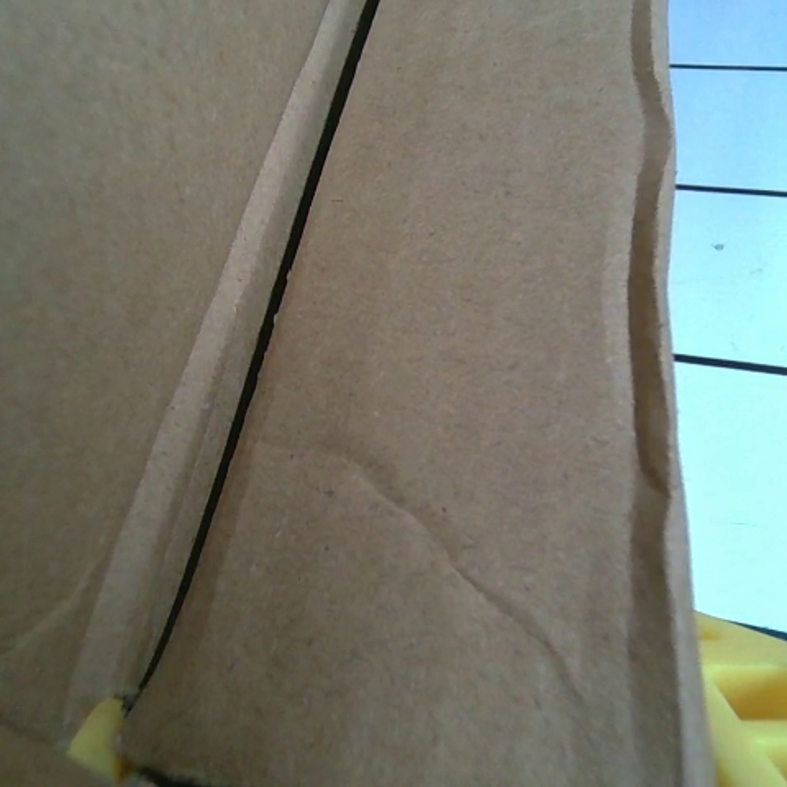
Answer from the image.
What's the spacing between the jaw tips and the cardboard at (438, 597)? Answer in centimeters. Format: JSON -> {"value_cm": 3.8}
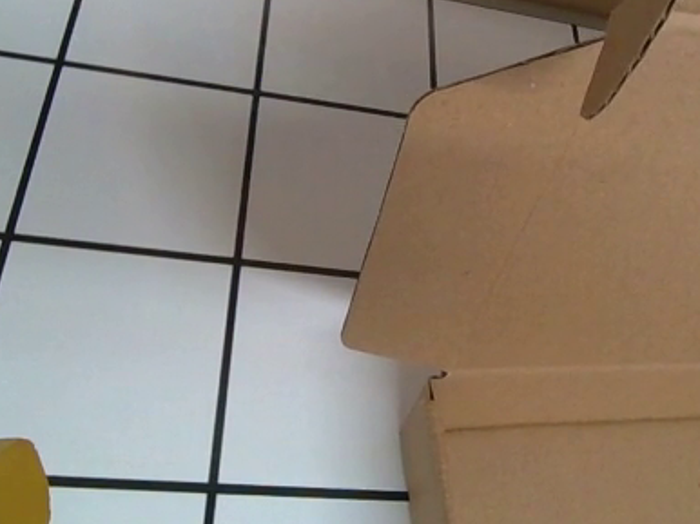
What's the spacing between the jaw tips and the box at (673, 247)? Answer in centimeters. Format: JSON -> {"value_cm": 16.8}
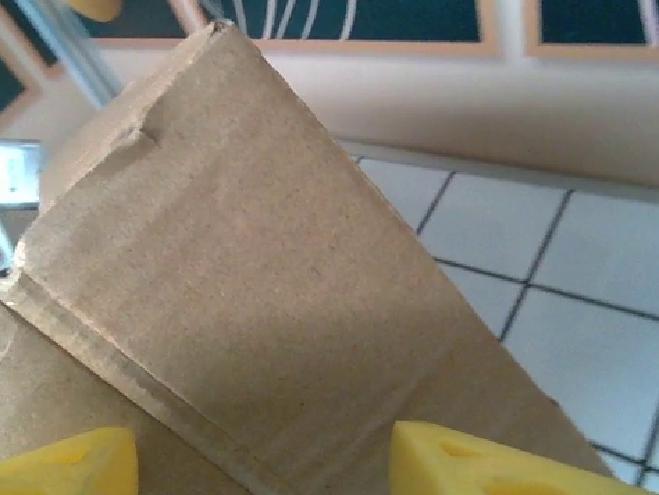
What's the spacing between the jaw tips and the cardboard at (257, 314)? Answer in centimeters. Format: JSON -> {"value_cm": 2.3}
